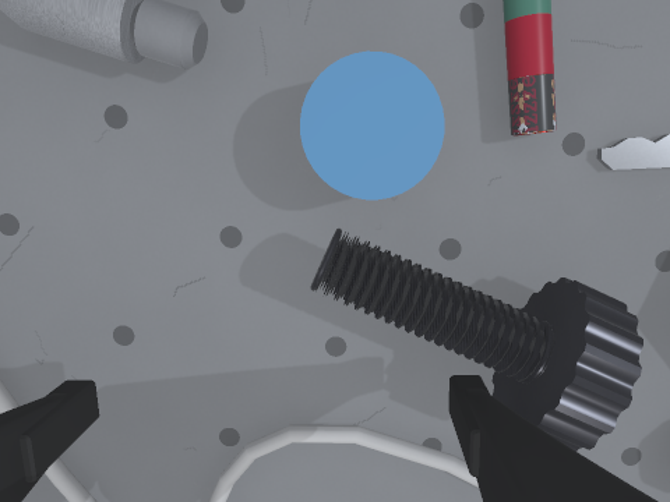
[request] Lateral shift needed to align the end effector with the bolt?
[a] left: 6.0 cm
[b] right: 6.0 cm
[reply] [b] right: 6.0 cm
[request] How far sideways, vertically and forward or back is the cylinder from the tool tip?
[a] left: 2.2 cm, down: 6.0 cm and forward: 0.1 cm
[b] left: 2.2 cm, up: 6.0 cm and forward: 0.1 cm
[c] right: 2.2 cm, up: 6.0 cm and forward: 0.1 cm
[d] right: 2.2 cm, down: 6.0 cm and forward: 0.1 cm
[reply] [c] right: 2.2 cm, up: 6.0 cm and forward: 0.1 cm
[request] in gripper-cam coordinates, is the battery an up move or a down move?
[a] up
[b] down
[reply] [a] up
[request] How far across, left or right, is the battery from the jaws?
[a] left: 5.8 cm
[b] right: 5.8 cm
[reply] [b] right: 5.8 cm
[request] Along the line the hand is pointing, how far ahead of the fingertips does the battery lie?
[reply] 1.4 cm.
